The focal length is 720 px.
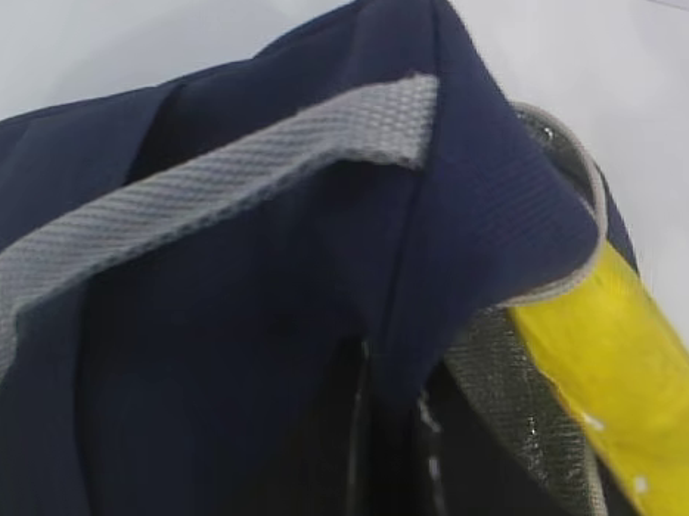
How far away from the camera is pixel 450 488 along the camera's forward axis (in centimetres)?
7.7

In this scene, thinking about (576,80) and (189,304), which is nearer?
(189,304)

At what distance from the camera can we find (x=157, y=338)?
0.14 m

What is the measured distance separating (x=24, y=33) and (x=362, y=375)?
0.33 m

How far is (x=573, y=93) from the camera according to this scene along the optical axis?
521 millimetres

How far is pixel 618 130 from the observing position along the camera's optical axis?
1.750 ft

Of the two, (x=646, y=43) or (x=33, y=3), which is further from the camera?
(x=646, y=43)

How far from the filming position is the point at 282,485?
0.08 meters

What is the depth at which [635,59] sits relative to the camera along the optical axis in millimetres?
564

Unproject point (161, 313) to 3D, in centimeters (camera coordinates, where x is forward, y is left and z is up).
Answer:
(14.1, 3.5, -1.0)

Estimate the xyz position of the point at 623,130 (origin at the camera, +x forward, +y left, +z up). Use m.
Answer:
(0.536, -0.210, 0.096)

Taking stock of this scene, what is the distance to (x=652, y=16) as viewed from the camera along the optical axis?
588mm

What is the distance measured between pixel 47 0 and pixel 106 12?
2.8cm

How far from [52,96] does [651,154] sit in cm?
42.1

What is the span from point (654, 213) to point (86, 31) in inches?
15.84

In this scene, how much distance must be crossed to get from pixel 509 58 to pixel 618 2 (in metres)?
0.14

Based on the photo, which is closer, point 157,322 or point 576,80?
point 157,322

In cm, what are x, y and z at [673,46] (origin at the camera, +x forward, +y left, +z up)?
(59.0, -27.6, 17.7)

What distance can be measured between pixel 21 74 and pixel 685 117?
19.10 inches

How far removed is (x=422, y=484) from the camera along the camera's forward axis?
0.08 metres

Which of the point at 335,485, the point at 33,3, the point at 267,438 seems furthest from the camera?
the point at 33,3

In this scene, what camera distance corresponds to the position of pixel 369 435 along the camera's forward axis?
9.4 centimetres

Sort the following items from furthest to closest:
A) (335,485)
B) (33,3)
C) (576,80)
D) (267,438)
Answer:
(576,80), (33,3), (267,438), (335,485)
